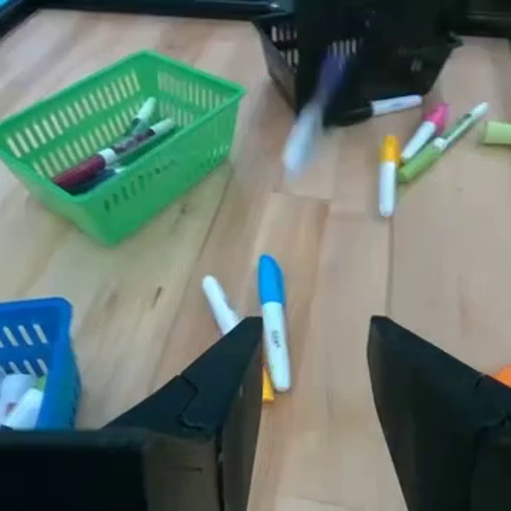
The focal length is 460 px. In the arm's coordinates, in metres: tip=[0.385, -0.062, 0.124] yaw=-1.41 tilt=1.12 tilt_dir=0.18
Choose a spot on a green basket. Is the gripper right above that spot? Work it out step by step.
Green basket: pixel (67, 127)
Going straight down, the gripper lands at: (314, 509)
Gap right in the picture ≈ -0.171 m
Gap up in the picture ≈ 0.249 m
Picture right, in the arm's axes = (cos(yaw), sin(yaw)) = (cos(-1.41), sin(-1.41)) = (0.160, -0.987)
Picture up, in the arm's axes = (-sin(yaw), cos(yaw)) = (0.987, 0.160)
Move = gap right * picture right + gap up * picture up = -0.171 * (0.160, -0.987) + 0.249 * (0.987, 0.160) = (0.218, 0.209) m
Goal = tip + move = (0.385, -0.062) + (0.218, 0.209) = (0.603, 0.147) m
Distance to move = sqrt(0.218^2 + 0.209^2) = 0.302 m
Lined up (within 0.02 m)? 0.302 >= 0.02, so no
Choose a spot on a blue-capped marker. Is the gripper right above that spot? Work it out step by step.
Blue-capped marker: pixel (271, 295)
Going straight down, the gripper lands at: (314, 509)
Gap right in the picture ≈ -0.020 m
Gap up in the picture ≈ 0.111 m
Picture right, in the arm's axes = (cos(yaw), sin(yaw)) = (cos(-1.41), sin(-1.41)) = (0.160, -0.987)
Picture up, in the arm's axes = (-sin(yaw), cos(yaw)) = (0.987, 0.160)
Move = gap right * picture right + gap up * picture up = -0.020 * (0.160, -0.987) + 0.111 * (0.987, 0.160) = (0.106, 0.038) m
Goal = tip + move = (0.385, -0.062) + (0.106, 0.038) = (0.491, -0.024) m
Distance to move = sqrt(0.106^2 + 0.038^2) = 0.113 m
Lined up (within 0.02 m)? 0.113 >= 0.02, so no
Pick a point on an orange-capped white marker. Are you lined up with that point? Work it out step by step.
Orange-capped white marker: pixel (389, 146)
Going straight down, the gripper lands at: (314, 509)
Gap right in the picture ≈ 0.073 m
Gap up in the picture ≈ 0.251 m
Picture right, in the arm's axes = (cos(yaw), sin(yaw)) = (cos(-1.41), sin(-1.41)) = (0.160, -0.987)
Picture up, in the arm's axes = (-sin(yaw), cos(yaw)) = (0.987, 0.160)
Move = gap right * picture right + gap up * picture up = 0.073 * (0.160, -0.987) + 0.251 * (0.987, 0.160) = (0.259, -0.032) m
Goal = tip + move = (0.385, -0.062) + (0.259, -0.032) = (0.644, -0.094) m
Distance to move = sqrt(0.259^2 + (-0.032)^2) = 0.261 m
Lined up (within 0.02 m)? 0.261 >= 0.02, so no
